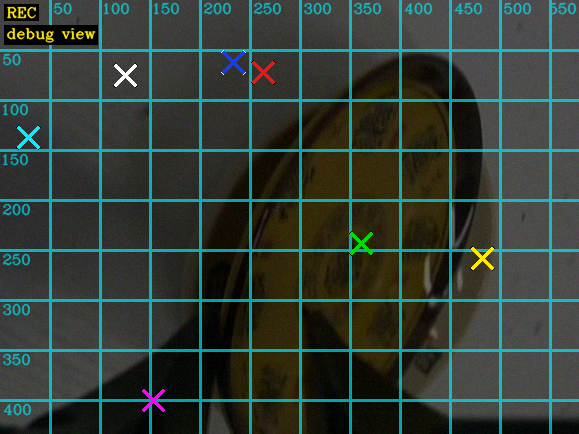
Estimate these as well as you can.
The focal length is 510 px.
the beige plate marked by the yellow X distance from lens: 23.8 centimetres.
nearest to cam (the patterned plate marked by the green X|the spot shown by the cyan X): The spot shown by the cyan X.
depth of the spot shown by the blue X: 18.4 centimetres.
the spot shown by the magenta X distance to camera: 8.1 centimetres.
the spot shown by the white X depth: 16.8 centimetres.
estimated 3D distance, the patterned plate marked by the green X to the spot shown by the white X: 10.7 centimetres.
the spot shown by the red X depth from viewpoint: 19.1 centimetres.
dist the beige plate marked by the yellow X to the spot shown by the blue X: 14.2 centimetres.
